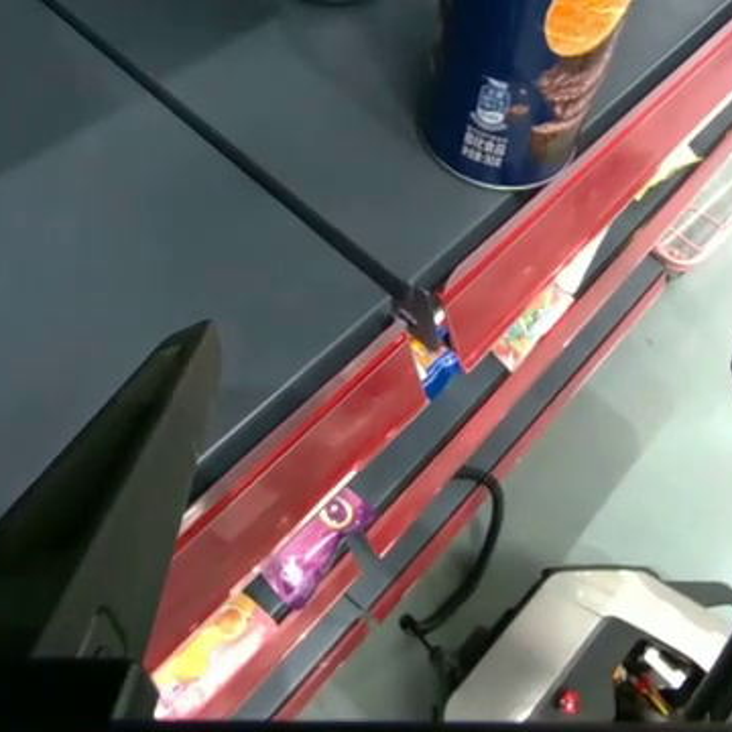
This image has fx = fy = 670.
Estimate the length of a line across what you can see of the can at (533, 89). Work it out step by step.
True span ~ 5.9 cm
Endpoints: (433, 74), (592, 99)
Span in pixels = sqrt((592 - 433)**2 + (99 - 74)**2) = 161 px
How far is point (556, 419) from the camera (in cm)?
124.8
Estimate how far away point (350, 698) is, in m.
0.978
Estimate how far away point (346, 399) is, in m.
0.229
